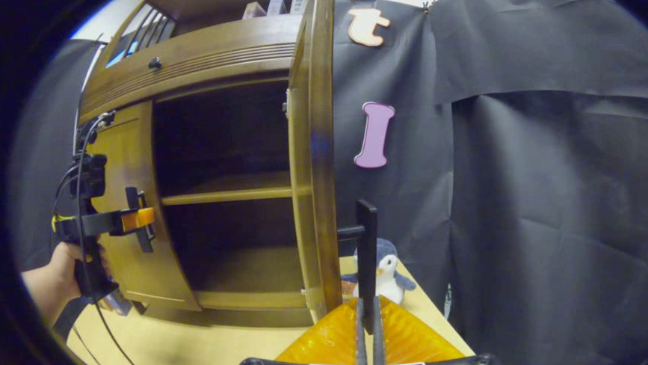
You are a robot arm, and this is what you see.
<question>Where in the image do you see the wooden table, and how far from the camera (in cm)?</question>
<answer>x=196, y=357, 36.4 centimeters</answer>
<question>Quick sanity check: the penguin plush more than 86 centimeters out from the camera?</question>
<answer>No</answer>
